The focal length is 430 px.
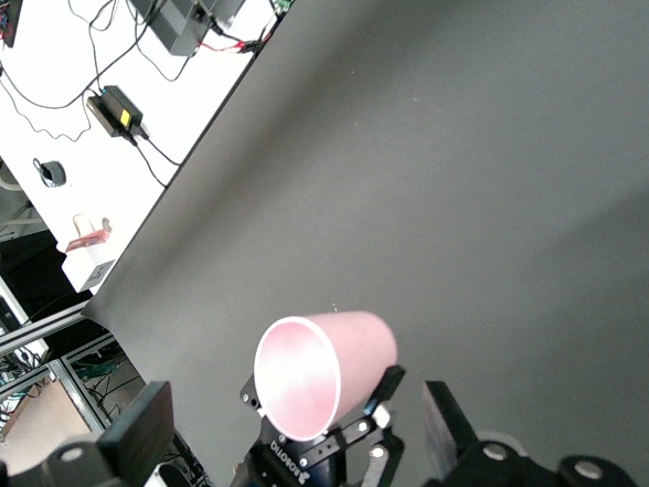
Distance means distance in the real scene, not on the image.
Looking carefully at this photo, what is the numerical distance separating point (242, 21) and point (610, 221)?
625mm

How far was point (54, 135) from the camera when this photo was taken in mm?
1089

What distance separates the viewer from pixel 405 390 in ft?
2.51

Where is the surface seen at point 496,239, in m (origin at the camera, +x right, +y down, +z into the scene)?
(0.243, -0.006, 0.607)

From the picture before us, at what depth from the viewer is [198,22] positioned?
28.56 inches

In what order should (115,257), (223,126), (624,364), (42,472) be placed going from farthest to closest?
(115,257) > (223,126) > (624,364) > (42,472)

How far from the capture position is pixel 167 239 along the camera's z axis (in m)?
0.98

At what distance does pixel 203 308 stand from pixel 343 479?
27.78 inches

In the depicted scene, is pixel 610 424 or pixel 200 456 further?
pixel 200 456

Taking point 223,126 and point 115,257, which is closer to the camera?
point 223,126

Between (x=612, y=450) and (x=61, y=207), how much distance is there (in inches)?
52.99

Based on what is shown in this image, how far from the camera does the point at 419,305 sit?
0.70 m

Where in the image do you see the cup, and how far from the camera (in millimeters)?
(320, 367), 346 millimeters

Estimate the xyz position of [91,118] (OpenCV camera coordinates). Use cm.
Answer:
(-55.1, -29.5, 99.2)

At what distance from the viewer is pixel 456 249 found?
0.64 m

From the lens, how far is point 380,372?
0.34 meters

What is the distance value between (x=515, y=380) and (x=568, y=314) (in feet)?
0.45

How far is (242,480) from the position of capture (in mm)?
339
